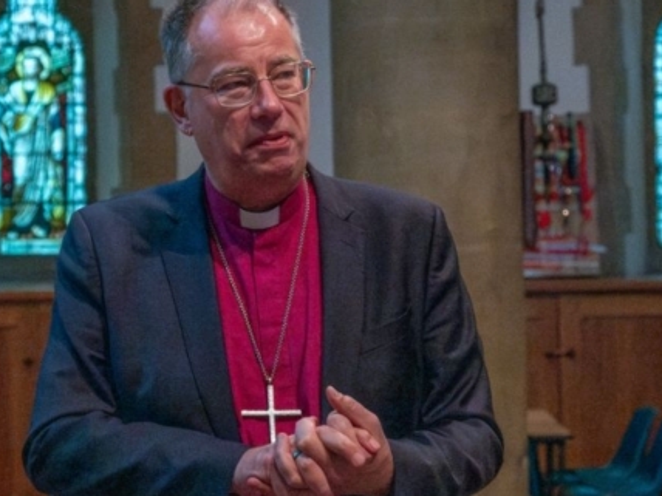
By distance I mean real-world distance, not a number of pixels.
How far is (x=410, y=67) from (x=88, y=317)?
3.12 m

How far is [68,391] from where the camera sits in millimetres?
2041

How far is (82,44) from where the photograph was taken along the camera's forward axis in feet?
27.2

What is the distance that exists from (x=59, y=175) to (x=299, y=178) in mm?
6351

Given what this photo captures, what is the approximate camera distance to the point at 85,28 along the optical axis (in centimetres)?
829

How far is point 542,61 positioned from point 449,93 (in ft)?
8.94

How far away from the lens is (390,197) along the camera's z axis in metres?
2.22

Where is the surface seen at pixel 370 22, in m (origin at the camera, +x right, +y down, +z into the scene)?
(0.11, -0.66, 5.14)

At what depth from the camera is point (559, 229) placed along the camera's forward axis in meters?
7.79

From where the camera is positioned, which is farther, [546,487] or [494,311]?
[546,487]

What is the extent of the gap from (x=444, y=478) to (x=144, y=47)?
6.03m

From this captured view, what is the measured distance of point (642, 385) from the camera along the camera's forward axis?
7383 mm

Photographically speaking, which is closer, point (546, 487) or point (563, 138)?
point (546, 487)

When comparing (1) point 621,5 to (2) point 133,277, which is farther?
(1) point 621,5

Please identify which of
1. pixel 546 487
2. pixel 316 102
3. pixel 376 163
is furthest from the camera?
pixel 316 102

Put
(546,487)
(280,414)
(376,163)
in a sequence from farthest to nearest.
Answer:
(546,487) → (376,163) → (280,414)

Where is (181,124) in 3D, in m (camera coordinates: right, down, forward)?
(-0.18, -0.15, 2.18)

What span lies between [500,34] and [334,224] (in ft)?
10.0

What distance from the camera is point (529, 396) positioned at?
24.1 feet

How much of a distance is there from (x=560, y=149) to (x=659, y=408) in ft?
4.08

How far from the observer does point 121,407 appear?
2.09 meters

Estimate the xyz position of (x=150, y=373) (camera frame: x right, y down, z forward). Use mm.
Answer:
(-211, 147, 2060)

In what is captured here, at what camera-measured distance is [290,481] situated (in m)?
1.86
